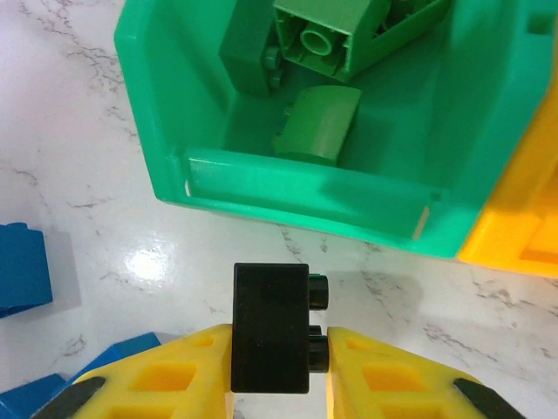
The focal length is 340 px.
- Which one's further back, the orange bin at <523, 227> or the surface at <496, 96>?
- the orange bin at <523, 227>
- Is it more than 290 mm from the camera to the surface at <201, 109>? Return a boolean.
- false
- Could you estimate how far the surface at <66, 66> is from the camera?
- around 19.9 cm
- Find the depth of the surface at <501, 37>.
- around 9.2 cm
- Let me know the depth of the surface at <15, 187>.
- around 18.9 cm
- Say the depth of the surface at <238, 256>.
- around 16.5 cm
